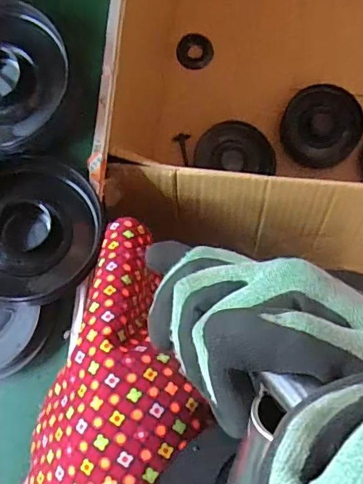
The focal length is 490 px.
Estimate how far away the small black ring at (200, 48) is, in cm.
83.3
